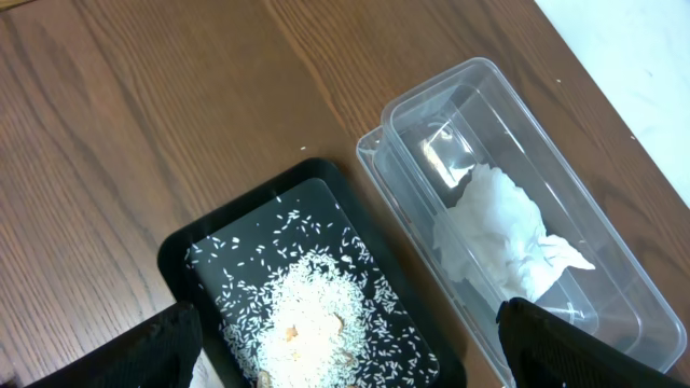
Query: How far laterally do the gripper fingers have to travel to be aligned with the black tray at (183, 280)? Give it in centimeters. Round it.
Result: Left 16 centimetres.
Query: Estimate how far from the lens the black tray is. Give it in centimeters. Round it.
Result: 34 centimetres.
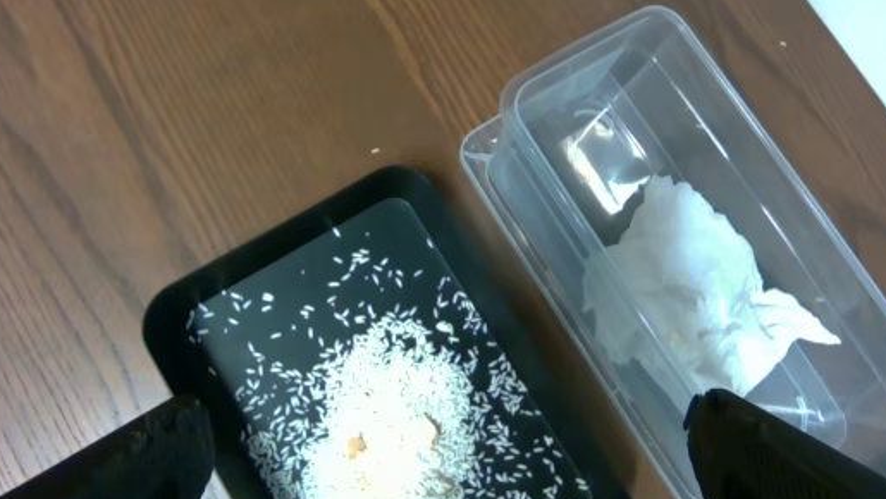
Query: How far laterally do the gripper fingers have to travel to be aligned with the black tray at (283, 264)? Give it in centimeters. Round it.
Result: Left 11 centimetres.
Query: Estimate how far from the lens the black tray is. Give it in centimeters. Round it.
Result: 37 centimetres.
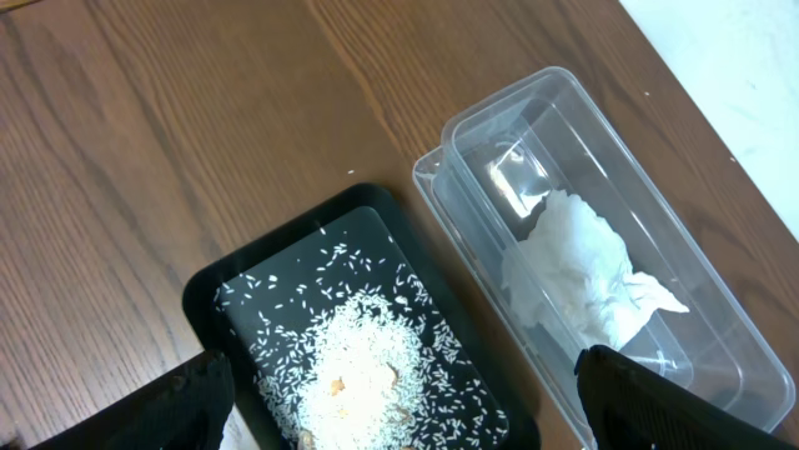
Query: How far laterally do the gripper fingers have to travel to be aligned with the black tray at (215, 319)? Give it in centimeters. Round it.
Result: Left 16 centimetres.
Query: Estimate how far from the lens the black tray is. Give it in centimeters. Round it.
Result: 35 centimetres.
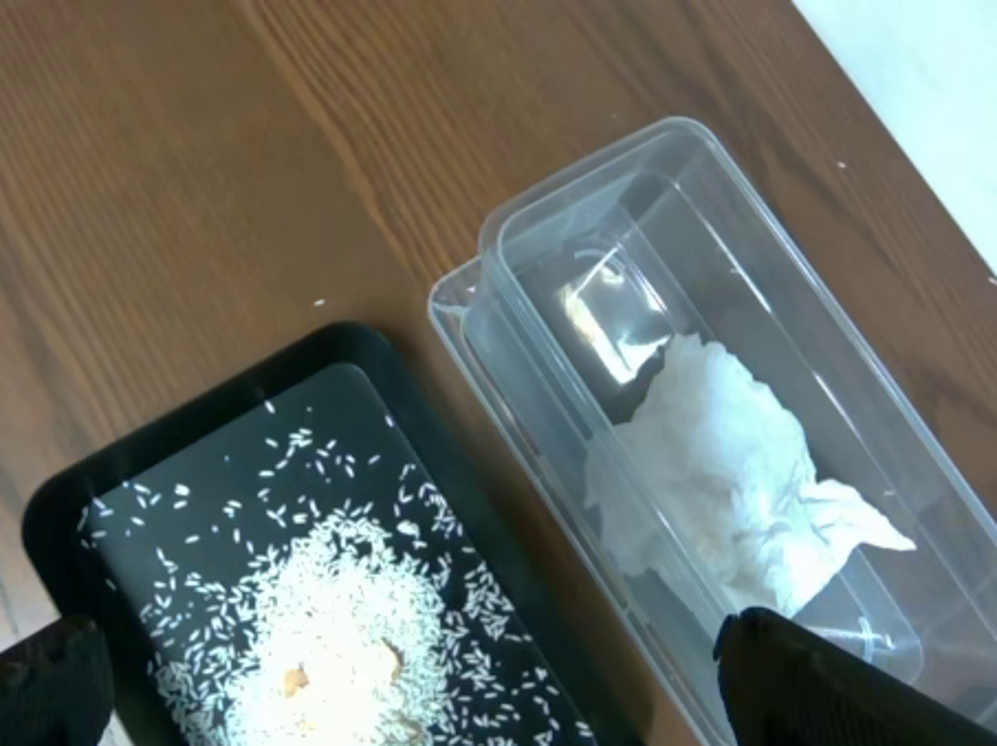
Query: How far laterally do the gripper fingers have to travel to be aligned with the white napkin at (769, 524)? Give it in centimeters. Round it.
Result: Right 19 centimetres.
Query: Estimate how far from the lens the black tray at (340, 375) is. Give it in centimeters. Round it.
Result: 38 centimetres.
